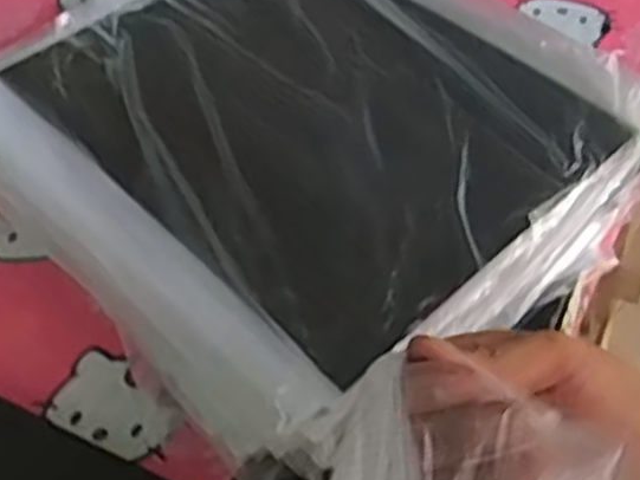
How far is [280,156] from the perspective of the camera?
23.07 inches

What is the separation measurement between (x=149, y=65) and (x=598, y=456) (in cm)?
47.6

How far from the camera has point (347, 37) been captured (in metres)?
0.656

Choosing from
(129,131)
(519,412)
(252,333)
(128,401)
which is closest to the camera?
(519,412)

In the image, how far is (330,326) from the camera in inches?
19.85

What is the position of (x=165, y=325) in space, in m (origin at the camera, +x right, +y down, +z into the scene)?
(-0.084, 0.047, 0.534)

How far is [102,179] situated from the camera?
602 millimetres

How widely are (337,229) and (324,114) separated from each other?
9.5 cm

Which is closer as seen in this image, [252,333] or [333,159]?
[252,333]

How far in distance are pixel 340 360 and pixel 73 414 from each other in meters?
0.176

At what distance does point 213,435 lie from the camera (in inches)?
20.68

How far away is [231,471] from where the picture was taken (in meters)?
0.525

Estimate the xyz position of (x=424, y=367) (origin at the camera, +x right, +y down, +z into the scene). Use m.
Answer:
(0.035, 0.042, 0.314)

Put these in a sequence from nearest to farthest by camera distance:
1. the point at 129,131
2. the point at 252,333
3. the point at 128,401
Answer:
the point at 252,333
the point at 128,401
the point at 129,131

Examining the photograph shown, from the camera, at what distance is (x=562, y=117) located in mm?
580

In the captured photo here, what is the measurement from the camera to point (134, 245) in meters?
0.570

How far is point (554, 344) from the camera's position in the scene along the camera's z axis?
337mm

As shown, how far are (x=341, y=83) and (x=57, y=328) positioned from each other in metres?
0.238

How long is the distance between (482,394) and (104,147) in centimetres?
38.6

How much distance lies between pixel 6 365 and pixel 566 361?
38.5cm

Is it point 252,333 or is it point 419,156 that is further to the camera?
point 419,156

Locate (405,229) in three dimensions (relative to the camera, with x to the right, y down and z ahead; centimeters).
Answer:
(5.0, -0.6, 54.1)

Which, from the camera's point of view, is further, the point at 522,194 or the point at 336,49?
the point at 336,49
